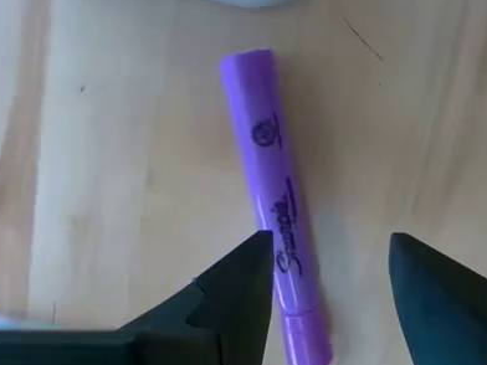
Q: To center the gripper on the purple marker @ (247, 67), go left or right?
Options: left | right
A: left
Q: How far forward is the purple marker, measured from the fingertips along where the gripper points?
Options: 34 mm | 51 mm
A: 34 mm
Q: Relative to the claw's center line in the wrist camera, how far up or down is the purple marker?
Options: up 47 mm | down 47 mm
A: up 47 mm
